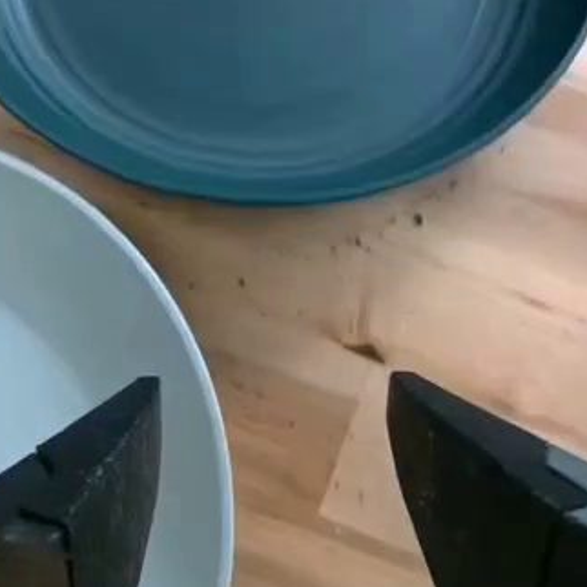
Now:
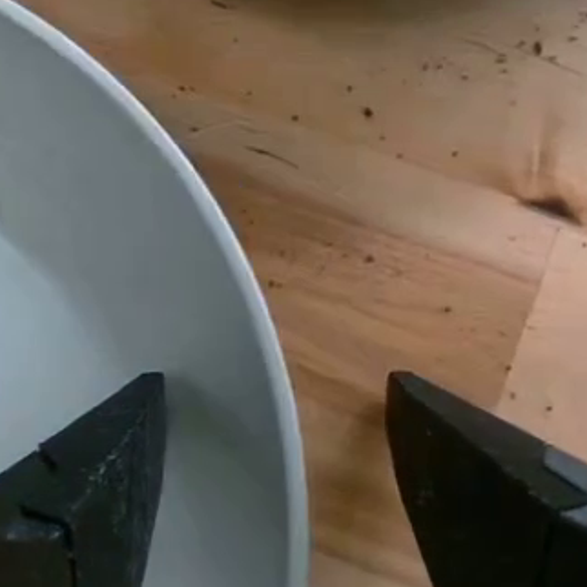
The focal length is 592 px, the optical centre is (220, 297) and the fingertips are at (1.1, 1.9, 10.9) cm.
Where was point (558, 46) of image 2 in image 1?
[371, 241]
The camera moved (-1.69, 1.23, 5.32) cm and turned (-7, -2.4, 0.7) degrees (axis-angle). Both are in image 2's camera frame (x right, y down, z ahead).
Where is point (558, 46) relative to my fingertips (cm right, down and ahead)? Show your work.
Match in image 1: (371, 241)
Lens distortion: small
With the camera's turn undone = (371, 241) rotated by (7, 2.4, -0.7) degrees = (400, 164)
Disparity in x = 400 - 558 = -158 px
Pixels from centre = 400 - 220 = 180 px
Depth = (focal length * move right - pixels from centre * move ahead) / disparity = (592 * (-1.69) - 180 * 5.32) / (-158) = (-1000.48 - 957.6) / (-158) = -1958.08 / (-158) = 12.4 cm
Right of the camera = (x - centre x) * depth / focal length = (558 - 220) * 12.4 / 592 = 7.1 cm
Down from the camera = (y - centre y) * depth / focal length = (46 - 297) * 12.4 / 592 = -5.3 cm
From the fingertips = (right, down, depth) - fingertips = (7.1, -5.3, 12.4) - (1.1, 1.9, 10.9) = (6.0, -7.2, 1.5) cm
Is that point where the fingertips would close? no
